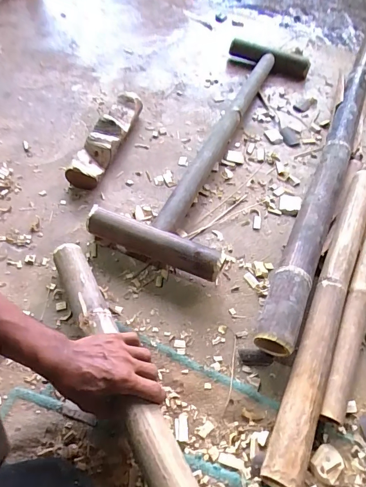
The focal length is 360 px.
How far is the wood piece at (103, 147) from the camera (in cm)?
84.7
